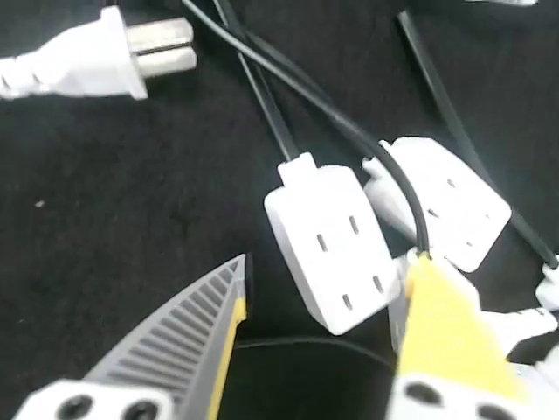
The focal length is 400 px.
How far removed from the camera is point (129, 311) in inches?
4.97

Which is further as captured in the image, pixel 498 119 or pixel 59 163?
pixel 498 119

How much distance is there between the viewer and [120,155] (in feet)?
0.388

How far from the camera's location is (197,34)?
0.393ft

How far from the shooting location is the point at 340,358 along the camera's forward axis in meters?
0.155

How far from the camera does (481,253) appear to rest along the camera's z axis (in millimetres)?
141

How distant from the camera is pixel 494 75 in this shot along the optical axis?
0.158 metres

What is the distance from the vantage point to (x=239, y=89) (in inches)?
4.97

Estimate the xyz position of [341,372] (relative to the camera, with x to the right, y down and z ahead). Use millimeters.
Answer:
(28, 65, 156)

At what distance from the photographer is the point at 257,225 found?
0.135 m

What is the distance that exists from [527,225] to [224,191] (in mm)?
135

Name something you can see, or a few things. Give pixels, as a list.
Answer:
- cord [351, 129]

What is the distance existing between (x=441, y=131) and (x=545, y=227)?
75 mm

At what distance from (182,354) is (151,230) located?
0.152ft

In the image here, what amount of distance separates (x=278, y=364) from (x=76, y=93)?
11.2 cm

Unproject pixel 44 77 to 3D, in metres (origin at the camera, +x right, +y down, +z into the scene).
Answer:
(-0.059, -0.033, 0.104)

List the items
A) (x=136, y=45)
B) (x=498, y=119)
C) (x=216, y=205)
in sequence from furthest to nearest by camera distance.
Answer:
1. (x=498, y=119)
2. (x=216, y=205)
3. (x=136, y=45)

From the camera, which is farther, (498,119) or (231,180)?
(498,119)
